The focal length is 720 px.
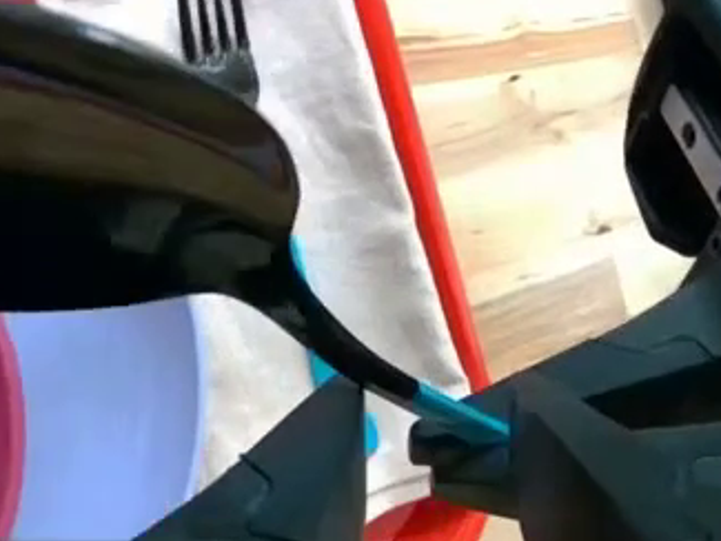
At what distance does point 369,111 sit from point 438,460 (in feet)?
0.639

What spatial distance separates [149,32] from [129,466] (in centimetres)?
15.0

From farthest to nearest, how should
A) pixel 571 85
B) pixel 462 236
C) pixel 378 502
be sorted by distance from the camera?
pixel 571 85, pixel 462 236, pixel 378 502

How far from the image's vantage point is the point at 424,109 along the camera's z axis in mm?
324

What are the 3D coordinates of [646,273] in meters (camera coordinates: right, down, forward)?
(0.153, 0.002, 0.379)

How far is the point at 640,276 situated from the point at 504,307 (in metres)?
0.092

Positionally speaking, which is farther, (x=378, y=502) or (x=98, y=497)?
(x=378, y=502)

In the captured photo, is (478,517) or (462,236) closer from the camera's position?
(478,517)

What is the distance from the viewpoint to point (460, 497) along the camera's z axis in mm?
119

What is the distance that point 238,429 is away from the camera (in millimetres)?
259

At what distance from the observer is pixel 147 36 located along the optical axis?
10.09 inches

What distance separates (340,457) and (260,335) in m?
0.193

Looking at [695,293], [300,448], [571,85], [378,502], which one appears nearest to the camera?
[300,448]

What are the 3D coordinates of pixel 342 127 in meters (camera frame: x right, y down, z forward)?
(-0.007, -0.057, 0.288)

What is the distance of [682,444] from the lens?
4.37 inches

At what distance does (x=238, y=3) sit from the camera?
272 millimetres

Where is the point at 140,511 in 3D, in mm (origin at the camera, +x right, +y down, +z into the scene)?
(-70, 77, 231)

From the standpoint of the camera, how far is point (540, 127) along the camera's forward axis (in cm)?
35.6

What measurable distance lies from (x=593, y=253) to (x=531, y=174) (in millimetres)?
54

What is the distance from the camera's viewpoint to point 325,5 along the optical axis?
28.5cm

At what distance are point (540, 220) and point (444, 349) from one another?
0.096 meters

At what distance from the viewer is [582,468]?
7.8 centimetres

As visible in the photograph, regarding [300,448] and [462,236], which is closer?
[300,448]
